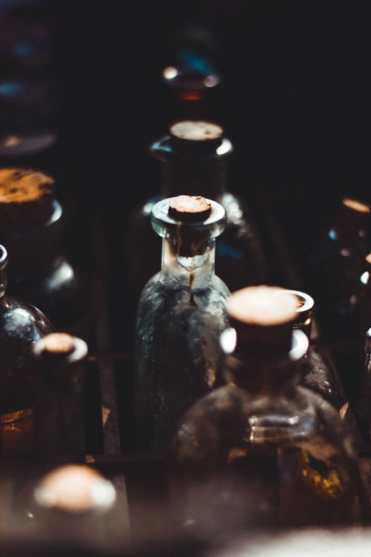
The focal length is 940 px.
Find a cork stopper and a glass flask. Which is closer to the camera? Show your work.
Cork stopper: pixel (75, 490), depth ≈ 30.6 cm
Glass flask: pixel (178, 325), depth ≈ 42.1 cm
Compare the depths: 30.6 < 42.1
Closer to the camera: cork stopper
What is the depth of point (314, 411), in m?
0.360
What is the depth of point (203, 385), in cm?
42.0
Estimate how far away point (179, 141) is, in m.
0.523
